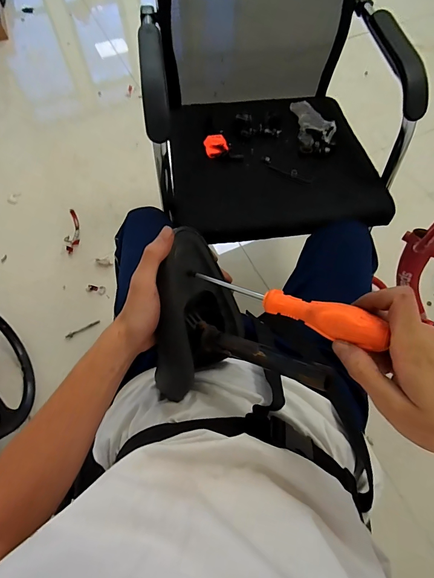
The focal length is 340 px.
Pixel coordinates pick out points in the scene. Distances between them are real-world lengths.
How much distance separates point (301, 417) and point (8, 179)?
4.743 ft

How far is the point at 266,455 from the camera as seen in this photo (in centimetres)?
32.4

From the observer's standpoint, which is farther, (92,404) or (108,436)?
(108,436)

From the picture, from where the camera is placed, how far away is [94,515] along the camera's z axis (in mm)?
272

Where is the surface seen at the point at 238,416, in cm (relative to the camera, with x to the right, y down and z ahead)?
(2.4, 14.2, 37.8)

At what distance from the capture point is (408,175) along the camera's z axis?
4.335ft

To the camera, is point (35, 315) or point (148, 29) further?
point (35, 315)

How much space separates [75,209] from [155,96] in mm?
782

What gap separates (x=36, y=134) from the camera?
1544 millimetres

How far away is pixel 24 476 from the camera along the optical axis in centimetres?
30.8

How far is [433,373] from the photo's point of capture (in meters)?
0.23

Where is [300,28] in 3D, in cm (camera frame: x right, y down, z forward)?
(28.4, -89.2, 115.9)

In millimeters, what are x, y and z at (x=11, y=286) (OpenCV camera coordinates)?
(-684, -7, 1131)

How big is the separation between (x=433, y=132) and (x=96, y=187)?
1.51 metres

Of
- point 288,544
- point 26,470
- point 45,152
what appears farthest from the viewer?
point 45,152

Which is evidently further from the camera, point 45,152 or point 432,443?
point 45,152

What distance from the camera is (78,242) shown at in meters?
1.21

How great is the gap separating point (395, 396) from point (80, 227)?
121.4 centimetres

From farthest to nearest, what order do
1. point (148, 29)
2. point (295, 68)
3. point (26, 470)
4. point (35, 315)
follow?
point (295, 68), point (35, 315), point (148, 29), point (26, 470)

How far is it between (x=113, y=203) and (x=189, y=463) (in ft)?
3.75

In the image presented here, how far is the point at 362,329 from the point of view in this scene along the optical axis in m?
0.26

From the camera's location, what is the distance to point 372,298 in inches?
10.25

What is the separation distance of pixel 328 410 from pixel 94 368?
11.20 inches
